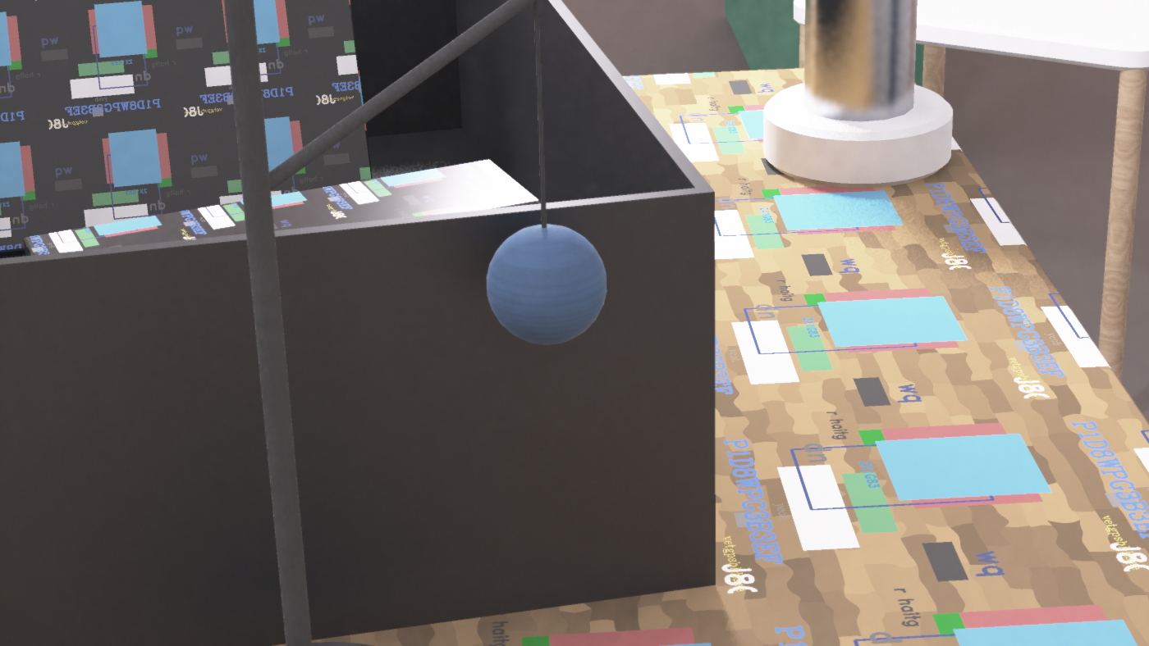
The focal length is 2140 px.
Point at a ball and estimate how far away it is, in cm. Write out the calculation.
Pixel: (547, 284)
Edges: (487, 284), (606, 284)
Size in pixels = 606 − 487 = 119 px
Actual size ≈ 4.2 cm
Depth = focal length × actual size / size in pixels = 2140 × 4.2 / 119 = 75.5 cm
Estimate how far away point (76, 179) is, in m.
1.139
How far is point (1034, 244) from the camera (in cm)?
298.5
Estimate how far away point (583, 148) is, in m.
1.005
